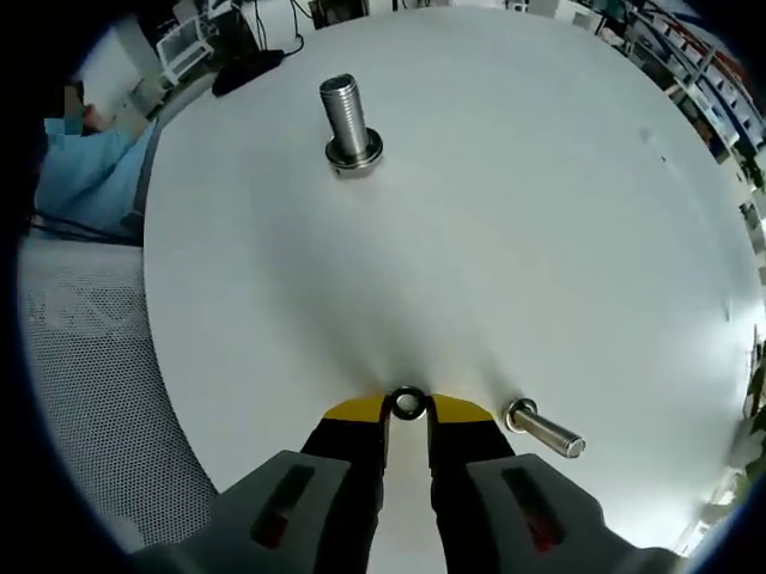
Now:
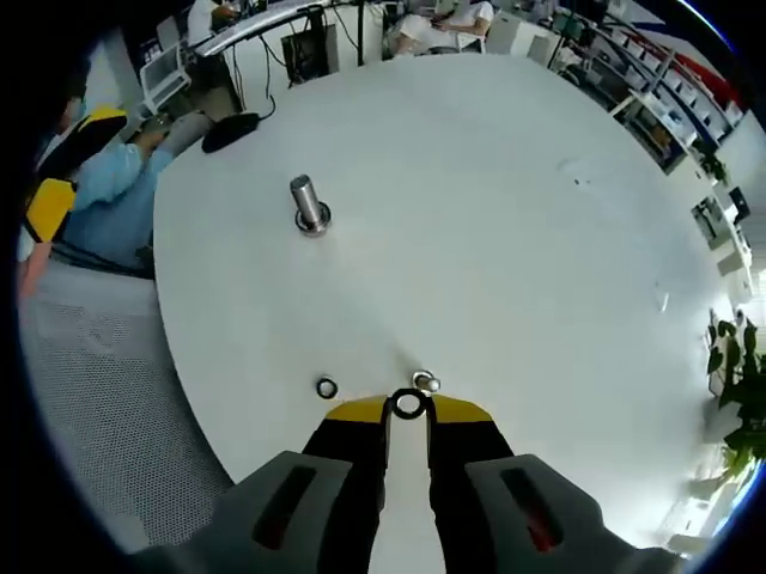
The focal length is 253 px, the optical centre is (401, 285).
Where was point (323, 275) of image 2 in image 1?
[368, 232]
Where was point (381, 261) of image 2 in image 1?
[456, 215]
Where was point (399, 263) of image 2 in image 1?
[483, 221]
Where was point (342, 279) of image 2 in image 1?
[398, 238]
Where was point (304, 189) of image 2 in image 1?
[344, 94]
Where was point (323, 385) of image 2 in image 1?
hidden
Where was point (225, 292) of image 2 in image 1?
[224, 257]
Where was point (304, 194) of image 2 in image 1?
[343, 103]
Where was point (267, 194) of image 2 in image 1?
[289, 127]
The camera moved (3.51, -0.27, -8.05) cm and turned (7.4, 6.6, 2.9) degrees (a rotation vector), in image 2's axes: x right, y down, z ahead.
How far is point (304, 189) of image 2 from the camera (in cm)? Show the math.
Match in image 1: (344, 94)
Lens distortion: too large to triangulate
Depth ≈ 18.8 cm
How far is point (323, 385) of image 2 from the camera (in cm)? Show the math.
Match in image 1: hidden, so can't triangulate
Depth ≈ 20.2 cm
